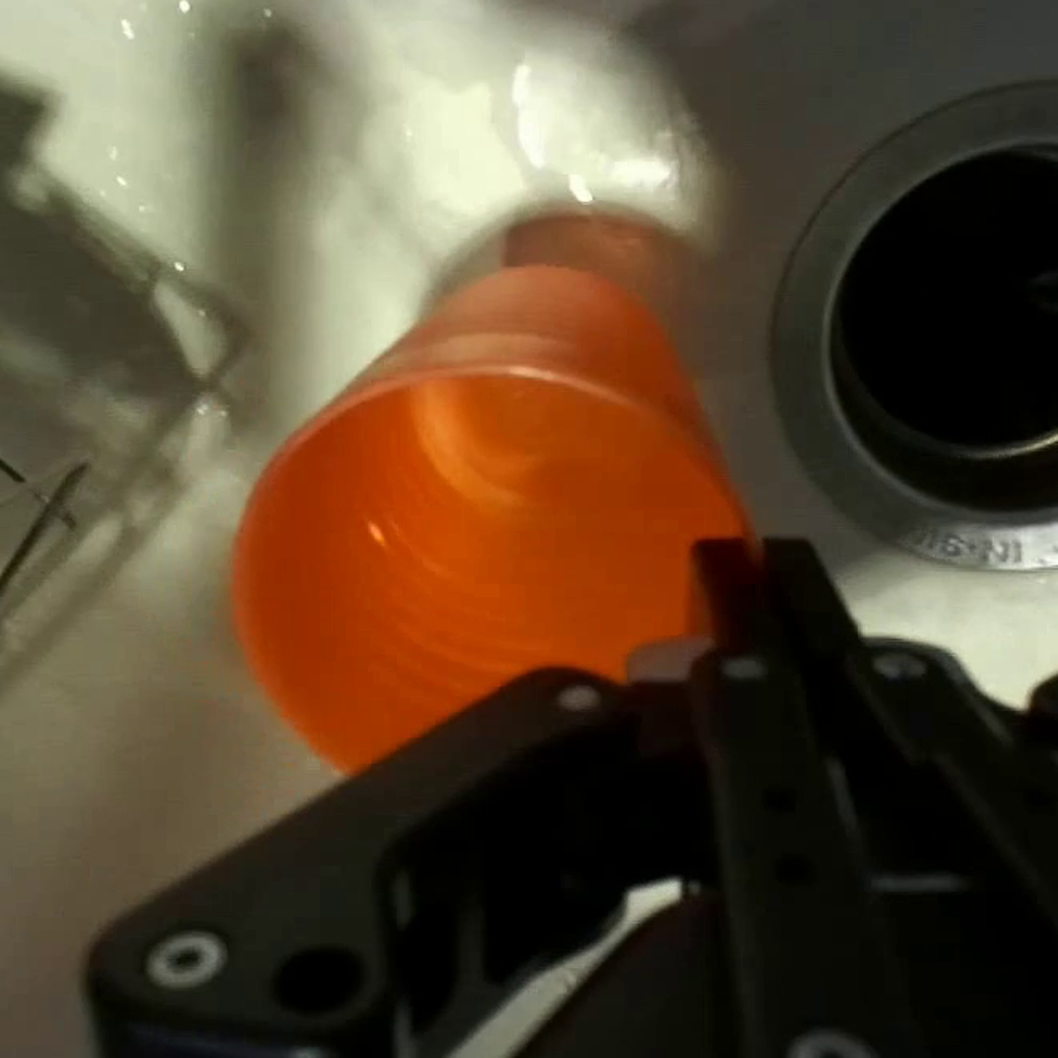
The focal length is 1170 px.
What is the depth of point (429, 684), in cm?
19.9
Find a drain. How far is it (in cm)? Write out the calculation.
Position in the image: (1041, 312)
Edges: (1035, 85), (1035, 567)
Apparent span = 567 - 85 = 482 px
Real span: about 11.2 cm
Depth = focal length * real span / apparent span = 1170 * 11.2 / 482 = 27.2 cm
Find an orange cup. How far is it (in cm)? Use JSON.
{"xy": [485, 504], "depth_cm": 23.9}
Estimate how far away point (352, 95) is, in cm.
26.8
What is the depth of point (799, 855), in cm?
9.0
